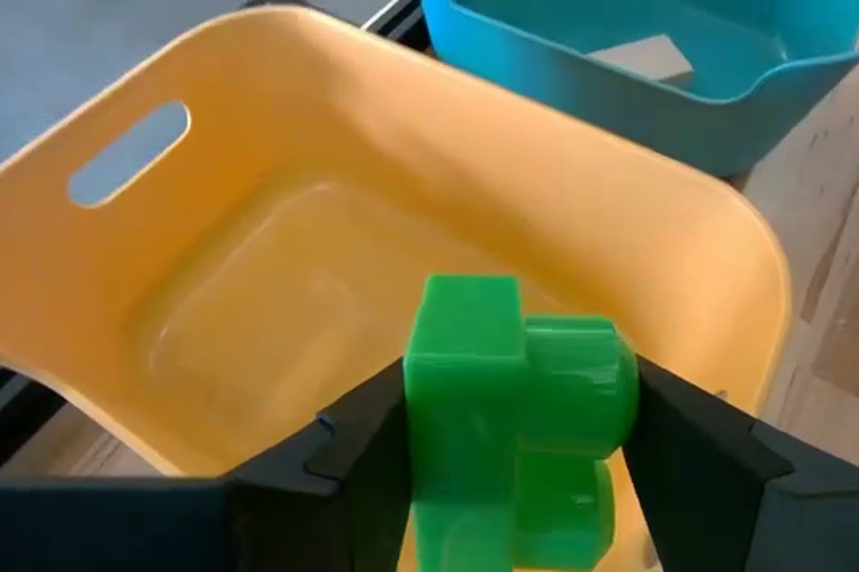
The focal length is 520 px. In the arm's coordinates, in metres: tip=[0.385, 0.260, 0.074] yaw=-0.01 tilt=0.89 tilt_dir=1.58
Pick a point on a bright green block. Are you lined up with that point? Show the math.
Bright green block: pixel (516, 398)
Spot straight below the gripper: (527, 380)
Offset right in the image ≈ -0.004 m
Offset up in the image ≈ -0.013 m
Image right, in the arm's axes = (cos(yaw), sin(yaw)) = (cos(-0.01), sin(-0.01)) = (1.000, -0.010)
Image up, in the arm's axes = (-sin(yaw), cos(yaw)) = (0.010, 1.000)
Move = offset right × image right + offset up × image up = -0.004 × (1.000, -0.010) + (-0.013) × (0.010, 1.000) = (-0.004, -0.013) m
Target = tip + move = (0.385, 0.260) + (-0.004, -0.013) = (0.381, 0.247) m
Length of the move = √((-0.004)² + (-0.013)²) = 0.014 m
Lined up (within 0.02 m)? 0.014 < 0.02, so yes
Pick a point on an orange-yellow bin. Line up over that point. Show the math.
Orange-yellow bin: pixel (285, 255)
Spot straight below the gripper: (527, 380)
Offset right in the image ≈ -0.096 m
Offset up in the image ≈ 0.088 m
Image right, in the arm's axes = (cos(yaw), sin(yaw)) = (cos(-0.01), sin(-0.01)) = (1.000, -0.010)
Image up, in the arm's axes = (-sin(yaw), cos(yaw)) = (0.010, 1.000)
Move = offset right × image right + offset up × image up = -0.096 × (1.000, -0.010) + 0.088 × (0.010, 1.000) = (-0.095, 0.089) m
Target = tip + move = (0.385, 0.260) + (-0.095, 0.089) = (0.290, 0.349) m
Length of the move = √((-0.095)² + 0.089²) = 0.130 m
Already lined up (within 0.02 m)? 0.130 ≥ 0.02, so no
